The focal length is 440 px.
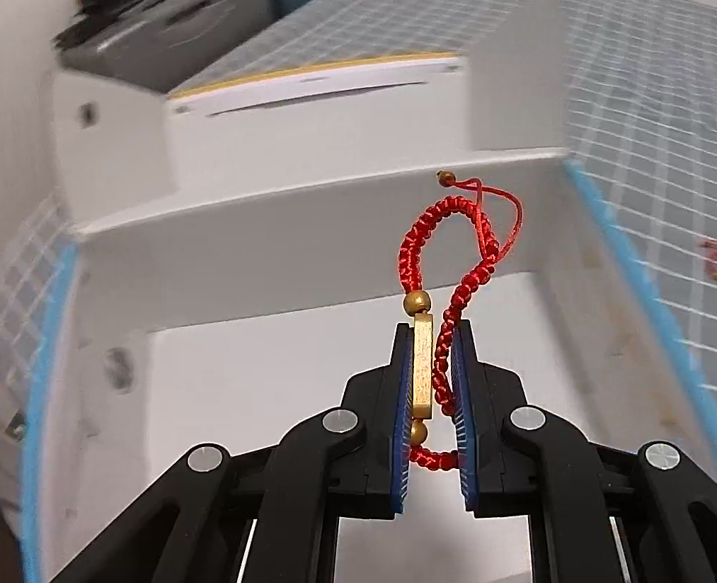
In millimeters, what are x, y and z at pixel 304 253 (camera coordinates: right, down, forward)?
(-36, -25, 289)

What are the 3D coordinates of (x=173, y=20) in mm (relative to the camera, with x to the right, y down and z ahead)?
(-372, -484, 651)

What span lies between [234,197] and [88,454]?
18.6cm

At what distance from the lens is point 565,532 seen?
0.161ft

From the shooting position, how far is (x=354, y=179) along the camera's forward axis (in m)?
0.245

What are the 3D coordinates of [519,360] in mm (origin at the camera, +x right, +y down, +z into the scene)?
(114, 51, 296)

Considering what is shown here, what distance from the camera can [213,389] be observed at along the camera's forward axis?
1.022 feet

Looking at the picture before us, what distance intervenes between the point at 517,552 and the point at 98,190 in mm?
377

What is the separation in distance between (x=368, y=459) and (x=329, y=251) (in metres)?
0.224

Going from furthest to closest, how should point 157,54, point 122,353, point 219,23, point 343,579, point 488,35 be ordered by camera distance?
point 219,23 → point 157,54 → point 488,35 → point 122,353 → point 343,579

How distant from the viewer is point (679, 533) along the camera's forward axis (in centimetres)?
4.2

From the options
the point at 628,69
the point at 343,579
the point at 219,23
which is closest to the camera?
the point at 343,579

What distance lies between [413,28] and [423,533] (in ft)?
2.566

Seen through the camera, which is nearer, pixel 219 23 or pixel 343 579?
pixel 343 579

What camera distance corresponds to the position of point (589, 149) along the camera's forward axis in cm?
44.1

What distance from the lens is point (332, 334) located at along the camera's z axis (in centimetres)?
32.7

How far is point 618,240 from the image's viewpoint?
203mm

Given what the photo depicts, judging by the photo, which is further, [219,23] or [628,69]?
[219,23]

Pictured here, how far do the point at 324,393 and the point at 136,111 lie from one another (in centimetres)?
31.1

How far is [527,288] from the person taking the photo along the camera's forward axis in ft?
1.073

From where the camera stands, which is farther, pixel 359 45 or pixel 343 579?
pixel 359 45

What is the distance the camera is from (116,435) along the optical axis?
0.845ft

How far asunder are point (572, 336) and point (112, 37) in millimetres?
803
